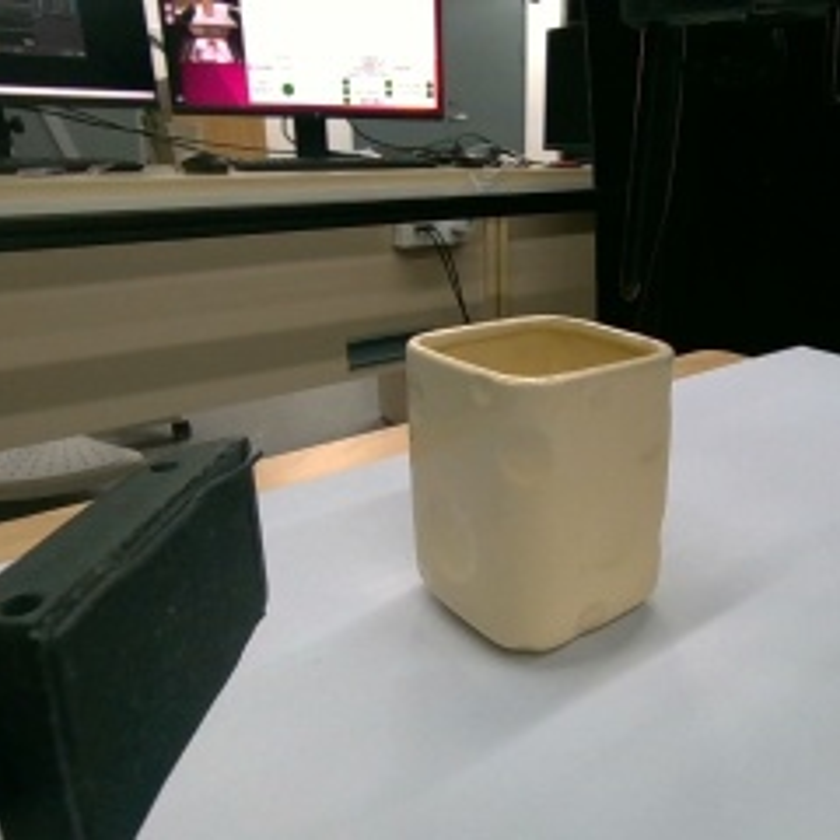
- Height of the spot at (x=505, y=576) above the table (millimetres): 36
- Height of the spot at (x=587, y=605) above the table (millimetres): 19
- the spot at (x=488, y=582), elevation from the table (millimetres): 31
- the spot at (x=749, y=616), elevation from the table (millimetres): 0
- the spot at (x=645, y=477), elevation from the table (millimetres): 64
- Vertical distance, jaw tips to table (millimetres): 134
